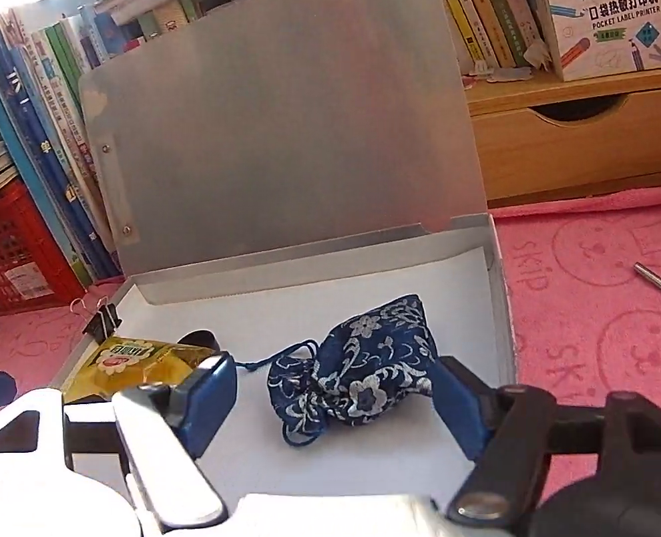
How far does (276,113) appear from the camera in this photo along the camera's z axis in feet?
1.161

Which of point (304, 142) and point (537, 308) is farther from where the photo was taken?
point (304, 142)

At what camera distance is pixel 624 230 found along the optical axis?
30.3cm

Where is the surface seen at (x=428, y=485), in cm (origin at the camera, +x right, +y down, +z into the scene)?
(4.4, 10.0, 20.9)

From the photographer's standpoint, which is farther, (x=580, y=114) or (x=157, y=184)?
(x=157, y=184)

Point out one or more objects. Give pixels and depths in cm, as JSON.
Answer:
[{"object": "pink cloth", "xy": [644, 287], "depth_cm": 25.8}]

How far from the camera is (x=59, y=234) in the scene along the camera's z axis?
45.2cm

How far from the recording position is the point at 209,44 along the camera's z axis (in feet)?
1.134

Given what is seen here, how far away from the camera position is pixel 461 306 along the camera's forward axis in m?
0.296

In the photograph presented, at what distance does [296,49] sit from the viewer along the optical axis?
0.330 meters

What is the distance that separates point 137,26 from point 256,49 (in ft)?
0.409

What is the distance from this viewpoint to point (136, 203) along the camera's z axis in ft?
1.327

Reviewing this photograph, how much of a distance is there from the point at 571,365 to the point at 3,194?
0.497m

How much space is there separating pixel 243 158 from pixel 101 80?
152 mm

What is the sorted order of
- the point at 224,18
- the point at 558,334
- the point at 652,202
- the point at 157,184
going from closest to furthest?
the point at 558,334 < the point at 652,202 < the point at 224,18 < the point at 157,184

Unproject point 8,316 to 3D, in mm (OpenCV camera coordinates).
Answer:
(-395, 63, 517)

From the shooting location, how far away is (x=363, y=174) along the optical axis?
13.79 inches

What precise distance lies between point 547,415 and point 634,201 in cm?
29.8
